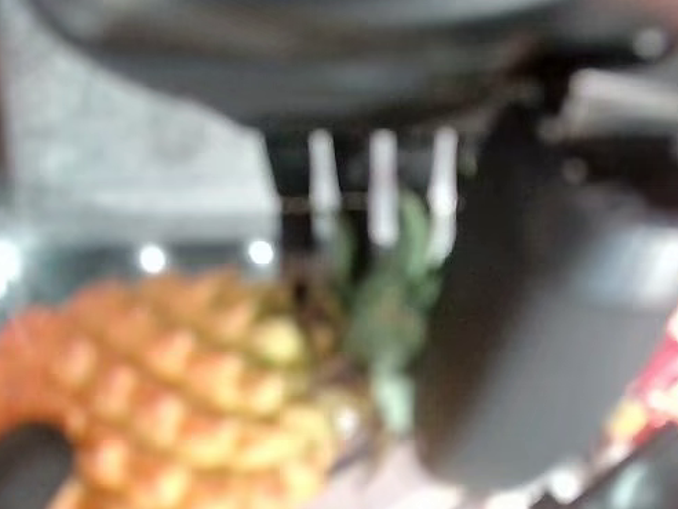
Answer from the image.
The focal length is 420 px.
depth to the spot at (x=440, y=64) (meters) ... 0.057
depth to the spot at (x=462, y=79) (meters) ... 0.060
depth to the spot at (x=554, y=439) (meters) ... 0.065
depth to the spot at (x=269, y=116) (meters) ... 0.074
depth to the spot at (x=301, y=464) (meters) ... 0.119
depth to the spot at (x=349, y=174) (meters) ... 0.134
